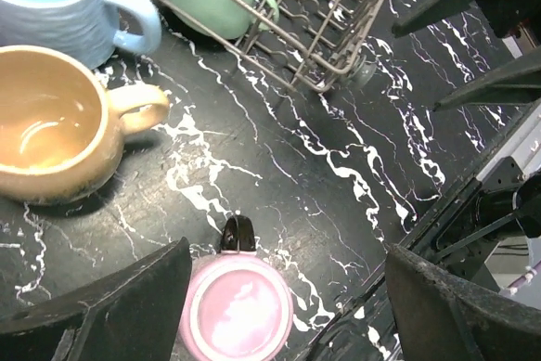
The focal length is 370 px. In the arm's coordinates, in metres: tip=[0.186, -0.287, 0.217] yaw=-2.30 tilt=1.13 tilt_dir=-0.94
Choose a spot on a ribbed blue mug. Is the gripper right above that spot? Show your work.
Ribbed blue mug: at (69, 17)
Spot straight below the gripper: (220, 265)
Error right in the picture ~ -0.113 m
Error up in the picture ~ 0.169 m
Picture right, in the arm's axes = (cos(yaw), sin(yaw)) = (cos(-2.30), sin(-2.30)) = (-0.666, -0.746)
Picture up, in the arm's axes = (-sin(yaw), cos(yaw)) = (0.746, -0.666)
Move = error right * picture right + error up * picture up = -0.113 * (-0.666, -0.746) + 0.169 * (0.746, -0.666) = (0.201, -0.028) m
Target = tip + move = (0.186, -0.287) + (0.201, -0.028) = (0.387, -0.315) m
Length of the move = sqrt(0.201**2 + (-0.028)**2) = 0.203 m
Lined up (within 0.02 m)? 0.203 >= 0.02, so no
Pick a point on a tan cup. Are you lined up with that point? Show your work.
Tan cup: at (65, 126)
Spot straight below the gripper: (220, 265)
Error right in the picture ~ -0.116 m
Error up in the picture ~ 0.111 m
Picture right, in the arm's axes = (cos(yaw), sin(yaw)) = (cos(-2.30), sin(-2.30)) = (-0.666, -0.746)
Picture up, in the arm's axes = (-sin(yaw), cos(yaw)) = (0.746, -0.666)
Move = error right * picture right + error up * picture up = -0.116 * (-0.666, -0.746) + 0.111 * (0.746, -0.666) = (0.160, 0.013) m
Target = tip + move = (0.186, -0.287) + (0.160, 0.013) = (0.346, -0.274) m
Length of the move = sqrt(0.160**2 + 0.013**2) = 0.161 m
Lined up (within 0.02 m)? 0.161 >= 0.02, so no
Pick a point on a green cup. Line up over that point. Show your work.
Green cup: at (207, 4)
Spot straight below the gripper: (220, 265)
Error right in the picture ~ -0.016 m
Error up in the picture ~ 0.230 m
Picture right, in the arm's axes = (cos(yaw), sin(yaw)) = (cos(-2.30), sin(-2.30)) = (-0.666, -0.746)
Picture up, in the arm's axes = (-sin(yaw), cos(yaw)) = (0.746, -0.666)
Move = error right * picture right + error up * picture up = -0.016 * (-0.666, -0.746) + 0.230 * (0.746, -0.666) = (0.182, -0.141) m
Target = tip + move = (0.186, -0.287) + (0.182, -0.141) = (0.368, -0.428) m
Length of the move = sqrt(0.182**2 + (-0.141)**2) = 0.230 m
Lined up already (within 0.02 m)? 0.230 >= 0.02, so no
